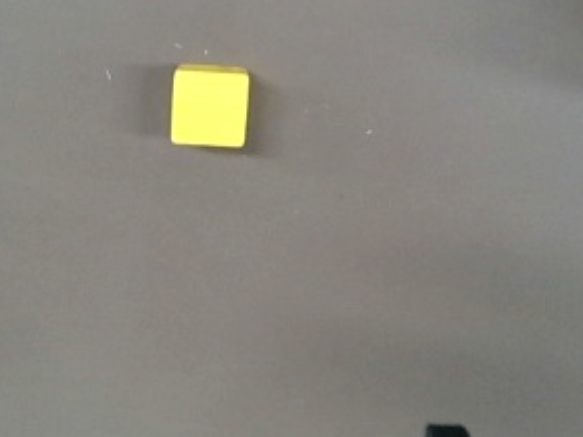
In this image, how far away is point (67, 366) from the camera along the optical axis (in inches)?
24.84

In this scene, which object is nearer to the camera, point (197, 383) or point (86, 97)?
point (86, 97)

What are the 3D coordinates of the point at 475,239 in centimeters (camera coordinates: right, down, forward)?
(13.7, 1.5, 61.7)

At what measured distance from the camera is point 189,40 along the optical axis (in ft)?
1.85

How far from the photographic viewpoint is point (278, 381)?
64.3 cm

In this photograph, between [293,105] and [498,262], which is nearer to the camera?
[293,105]

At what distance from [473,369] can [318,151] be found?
212 mm

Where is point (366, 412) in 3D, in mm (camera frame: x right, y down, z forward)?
(58, 151, 654)

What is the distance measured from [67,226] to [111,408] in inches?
5.97

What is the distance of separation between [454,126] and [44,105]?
29.7 centimetres

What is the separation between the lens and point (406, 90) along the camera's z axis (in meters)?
0.58

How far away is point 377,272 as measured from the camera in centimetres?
62.1

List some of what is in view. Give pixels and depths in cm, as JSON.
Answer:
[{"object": "yellow block", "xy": [207, 105], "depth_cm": 52.9}]

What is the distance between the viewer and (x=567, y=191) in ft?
2.00

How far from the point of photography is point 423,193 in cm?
60.5

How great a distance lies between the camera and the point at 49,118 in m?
0.57

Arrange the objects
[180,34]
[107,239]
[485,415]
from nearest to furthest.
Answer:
[180,34]
[107,239]
[485,415]

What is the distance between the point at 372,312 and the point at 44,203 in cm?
26.1
